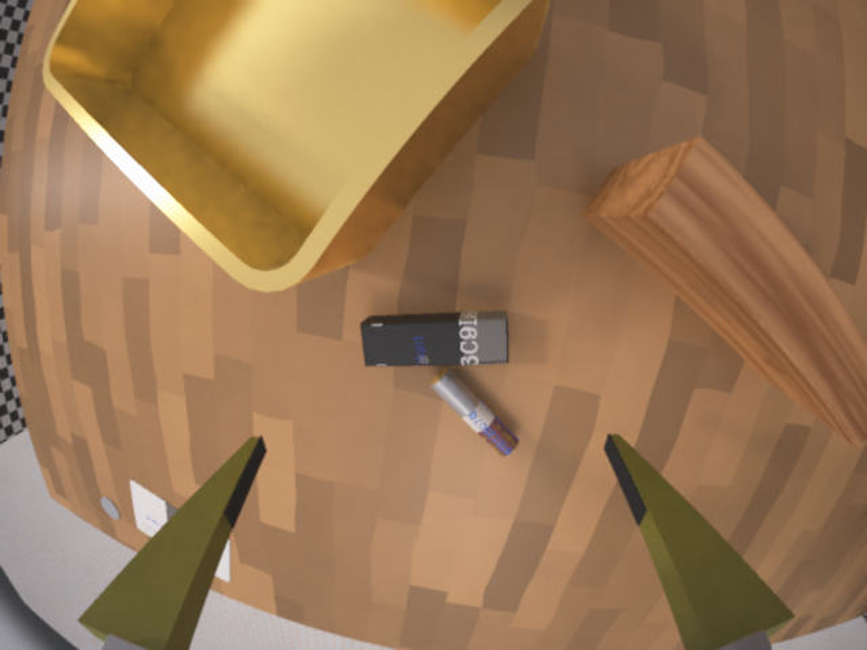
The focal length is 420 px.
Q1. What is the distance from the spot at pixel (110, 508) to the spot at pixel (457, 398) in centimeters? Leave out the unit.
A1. 29

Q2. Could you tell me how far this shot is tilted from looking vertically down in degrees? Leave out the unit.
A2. 16

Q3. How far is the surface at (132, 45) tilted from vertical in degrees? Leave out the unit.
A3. 0

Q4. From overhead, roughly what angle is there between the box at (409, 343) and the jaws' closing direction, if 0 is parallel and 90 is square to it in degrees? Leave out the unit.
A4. 4

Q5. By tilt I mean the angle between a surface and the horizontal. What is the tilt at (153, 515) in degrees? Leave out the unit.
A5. 0

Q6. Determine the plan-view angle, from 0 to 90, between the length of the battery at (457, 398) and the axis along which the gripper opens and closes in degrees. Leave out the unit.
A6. 47

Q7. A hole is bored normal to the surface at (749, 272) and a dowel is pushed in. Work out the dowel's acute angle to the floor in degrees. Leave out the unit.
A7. 90

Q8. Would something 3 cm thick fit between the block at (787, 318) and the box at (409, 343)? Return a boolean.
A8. True

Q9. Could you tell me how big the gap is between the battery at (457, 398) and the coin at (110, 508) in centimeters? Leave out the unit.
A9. 28

